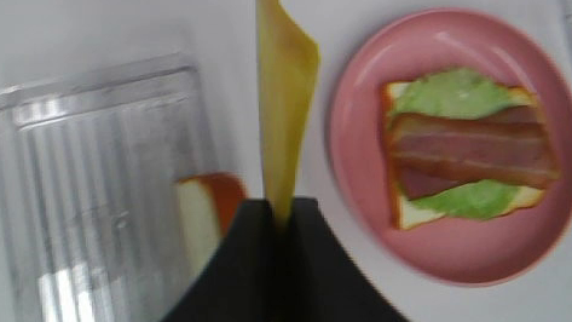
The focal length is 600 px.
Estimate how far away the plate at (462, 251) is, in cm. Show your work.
Actual size ≈ 20.6 cm
Opposite edges: (362, 47), (556, 242)
Size in the image = sqrt((556 - 362)^2 + (242 - 47)^2) = 275 px
Depth = focal length * actual size / size in the image = 600 * 20.6 / 275 = 44.9 cm
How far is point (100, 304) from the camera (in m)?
0.406
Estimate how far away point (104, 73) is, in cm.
43.9
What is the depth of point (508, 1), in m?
0.522
